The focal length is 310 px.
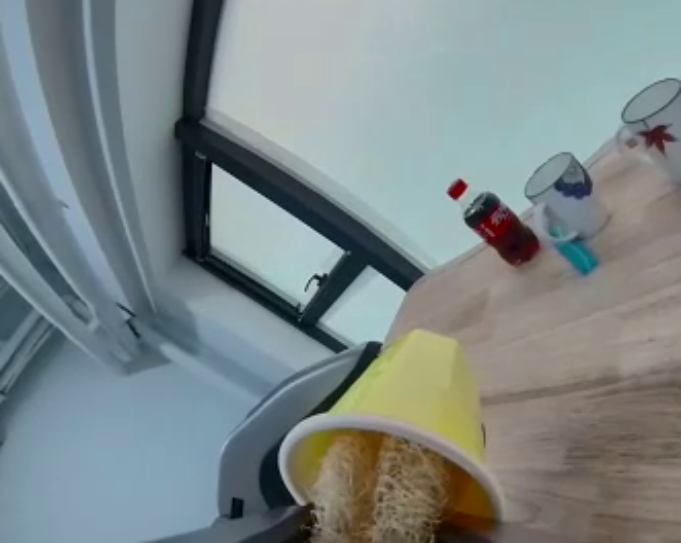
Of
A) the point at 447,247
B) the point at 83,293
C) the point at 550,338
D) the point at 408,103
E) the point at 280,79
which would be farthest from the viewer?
the point at 83,293

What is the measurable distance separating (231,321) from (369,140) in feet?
4.319

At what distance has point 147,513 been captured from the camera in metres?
1.691

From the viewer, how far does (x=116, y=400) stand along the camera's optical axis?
203.6 cm

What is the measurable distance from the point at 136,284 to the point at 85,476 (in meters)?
1.563

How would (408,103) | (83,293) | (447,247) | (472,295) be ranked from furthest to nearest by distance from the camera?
(83,293) → (447,247) → (408,103) → (472,295)

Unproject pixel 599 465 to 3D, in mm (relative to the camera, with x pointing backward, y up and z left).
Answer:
(-156, -133, -195)

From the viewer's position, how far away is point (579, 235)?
1.120 feet

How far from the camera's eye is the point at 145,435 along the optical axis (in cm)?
197.7

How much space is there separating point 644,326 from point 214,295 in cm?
195.8

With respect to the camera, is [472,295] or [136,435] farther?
[136,435]

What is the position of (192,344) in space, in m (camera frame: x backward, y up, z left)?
(-2.249, -0.520, 1.151)

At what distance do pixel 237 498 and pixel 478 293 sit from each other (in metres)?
0.499

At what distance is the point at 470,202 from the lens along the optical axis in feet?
1.451

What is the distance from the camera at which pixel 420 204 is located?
1.079 m

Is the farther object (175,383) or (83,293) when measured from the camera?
(175,383)

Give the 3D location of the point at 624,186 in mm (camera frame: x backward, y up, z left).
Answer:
(-331, 137, -369)

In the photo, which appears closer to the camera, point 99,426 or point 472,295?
point 472,295

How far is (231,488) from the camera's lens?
11.8 centimetres

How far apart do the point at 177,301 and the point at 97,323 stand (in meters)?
0.551

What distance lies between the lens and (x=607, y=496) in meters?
0.133

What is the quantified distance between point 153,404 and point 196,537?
8.780ft

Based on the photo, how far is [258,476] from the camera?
11.9cm
